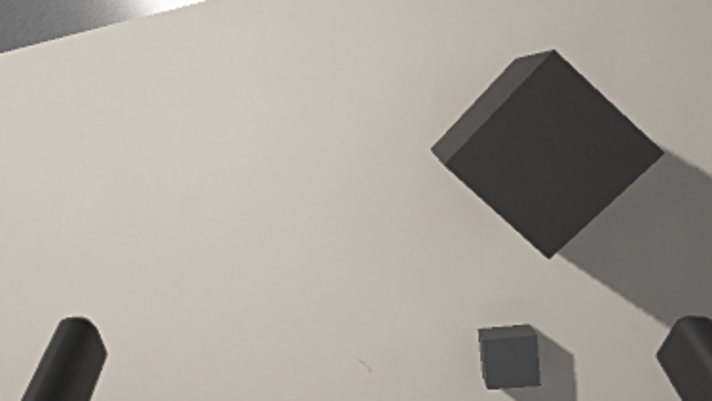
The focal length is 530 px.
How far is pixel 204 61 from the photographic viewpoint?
18.0cm

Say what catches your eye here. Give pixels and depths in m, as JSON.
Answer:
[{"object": "block", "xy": [545, 151], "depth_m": 0.143}]

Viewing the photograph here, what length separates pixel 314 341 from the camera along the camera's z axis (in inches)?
7.83

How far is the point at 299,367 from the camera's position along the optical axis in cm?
20.1

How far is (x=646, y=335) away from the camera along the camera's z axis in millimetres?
193

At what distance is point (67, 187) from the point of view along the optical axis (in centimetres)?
19.0

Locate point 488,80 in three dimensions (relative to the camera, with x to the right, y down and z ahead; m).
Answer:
(0.043, -0.039, 0.178)

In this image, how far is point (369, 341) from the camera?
19.8cm

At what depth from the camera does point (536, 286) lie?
0.191 metres

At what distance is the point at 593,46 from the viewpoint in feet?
0.573
